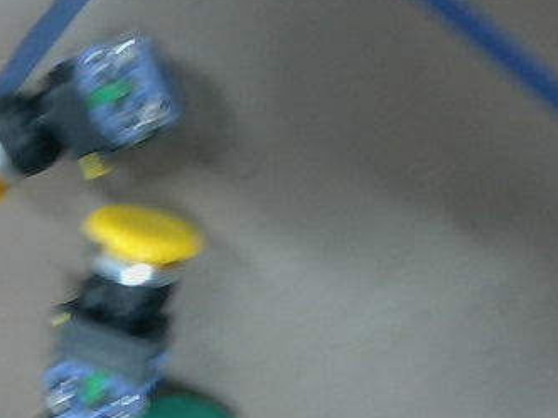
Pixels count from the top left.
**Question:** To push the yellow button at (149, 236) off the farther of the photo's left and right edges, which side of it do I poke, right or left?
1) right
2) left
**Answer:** 2)

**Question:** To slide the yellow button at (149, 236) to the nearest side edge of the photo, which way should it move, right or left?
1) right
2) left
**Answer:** 2)

